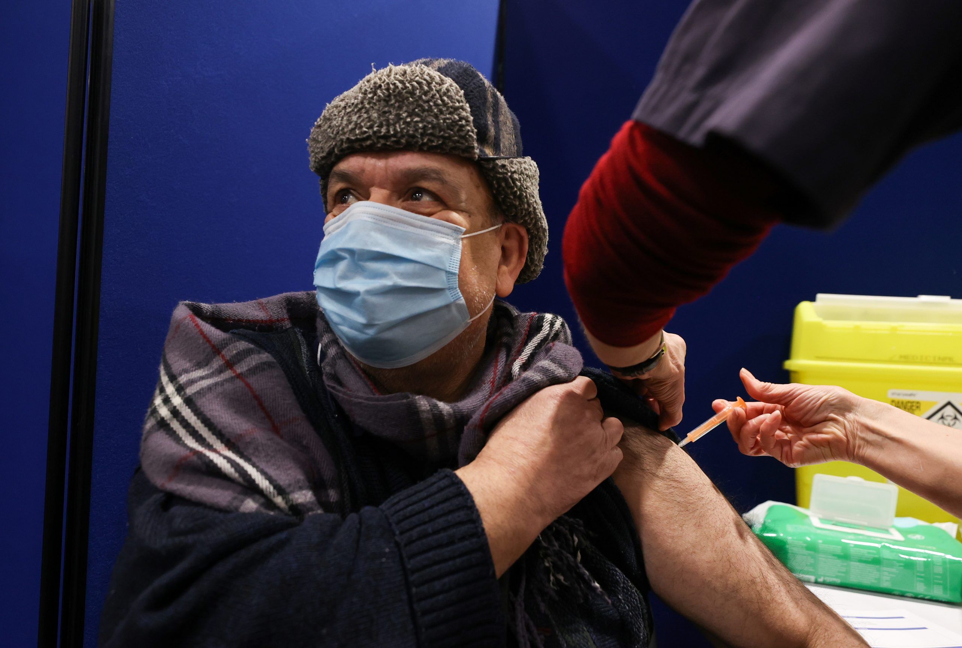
Q1. What's the depth of the grey knitted hat at (438, 128) in this frame? (in mm) No need to be exact.
A1. About 676 millimeters.

Q2. Checking: how far is the syringe at (713, 422) from my camera right now? (in mm) No need to be exact.
A2. Somewhere near 733 millimeters.

Q3. Of the surface at (170, 10) and the surface at (20, 8), which sits deeper in the scene?
A3. The surface at (170, 10), it's more distant.

Q4. Is it the case that the surface at (784, 114) lies farther from the camera than the surface at (104, 506)? (yes/no)
A4. No.

